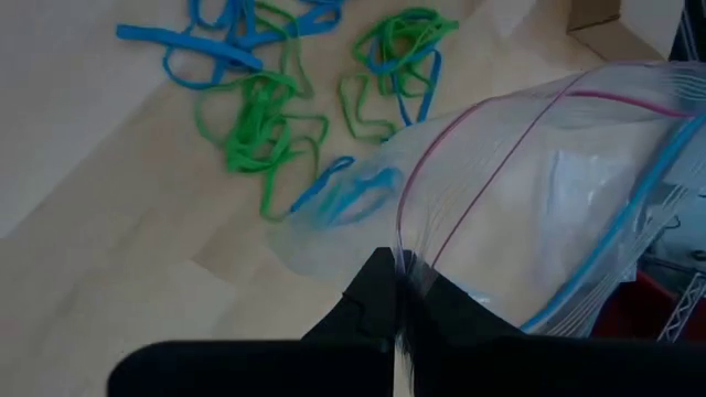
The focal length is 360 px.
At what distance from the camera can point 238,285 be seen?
262mm

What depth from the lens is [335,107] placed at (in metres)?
0.274

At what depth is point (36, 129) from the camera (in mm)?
195

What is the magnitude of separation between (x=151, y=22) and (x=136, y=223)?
12.2cm

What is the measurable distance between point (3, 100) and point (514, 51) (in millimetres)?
389

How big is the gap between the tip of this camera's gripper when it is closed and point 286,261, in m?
0.181

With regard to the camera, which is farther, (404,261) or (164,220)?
(164,220)

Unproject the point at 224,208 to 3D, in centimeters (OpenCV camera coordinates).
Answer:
(-9.2, 0.6, 24.8)

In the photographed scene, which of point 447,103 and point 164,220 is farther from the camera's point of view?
point 447,103

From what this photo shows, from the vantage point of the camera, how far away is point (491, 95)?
34.5cm

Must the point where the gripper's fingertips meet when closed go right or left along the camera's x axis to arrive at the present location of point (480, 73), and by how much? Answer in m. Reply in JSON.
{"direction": "right", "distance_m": 0.105}

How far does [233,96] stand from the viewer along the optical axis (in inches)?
9.39

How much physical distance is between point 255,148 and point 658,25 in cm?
41.7

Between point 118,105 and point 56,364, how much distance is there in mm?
163

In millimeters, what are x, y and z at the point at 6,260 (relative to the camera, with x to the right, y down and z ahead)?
(-196, 34, 198)

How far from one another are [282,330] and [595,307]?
342 mm

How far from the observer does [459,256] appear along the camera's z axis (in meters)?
0.338

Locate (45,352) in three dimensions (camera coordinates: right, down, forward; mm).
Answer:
(-187, 92, 214)

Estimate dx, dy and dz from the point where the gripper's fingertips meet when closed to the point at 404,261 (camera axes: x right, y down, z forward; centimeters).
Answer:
(0.1, -0.3, -2.0)

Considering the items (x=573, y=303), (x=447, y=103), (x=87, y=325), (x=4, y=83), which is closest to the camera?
(x=4, y=83)

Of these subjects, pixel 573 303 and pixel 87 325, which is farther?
pixel 573 303

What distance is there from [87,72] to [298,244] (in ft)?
0.556

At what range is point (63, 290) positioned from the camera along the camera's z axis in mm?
213

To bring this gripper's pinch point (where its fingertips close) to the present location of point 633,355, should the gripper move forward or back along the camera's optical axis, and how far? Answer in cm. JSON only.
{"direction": "back", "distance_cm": 7.5}

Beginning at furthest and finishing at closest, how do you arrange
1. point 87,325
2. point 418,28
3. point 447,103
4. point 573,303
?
point 573,303
point 447,103
point 418,28
point 87,325

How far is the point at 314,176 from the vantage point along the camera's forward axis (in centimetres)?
27.5

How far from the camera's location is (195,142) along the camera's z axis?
0.233m
